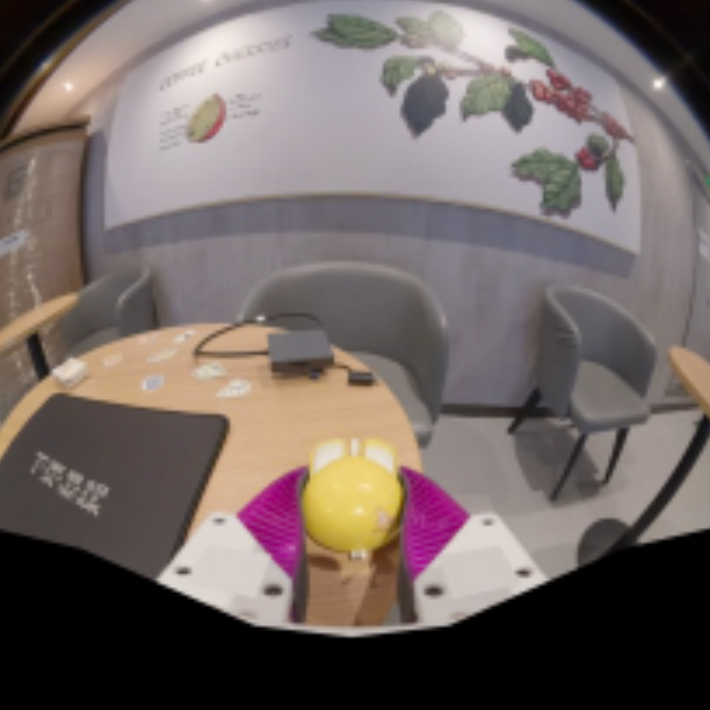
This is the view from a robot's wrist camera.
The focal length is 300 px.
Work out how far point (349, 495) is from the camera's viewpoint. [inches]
approximately 5 in

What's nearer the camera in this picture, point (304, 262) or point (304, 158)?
point (304, 158)

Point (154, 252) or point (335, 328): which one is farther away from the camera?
point (154, 252)

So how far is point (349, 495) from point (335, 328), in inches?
approximately 40 in

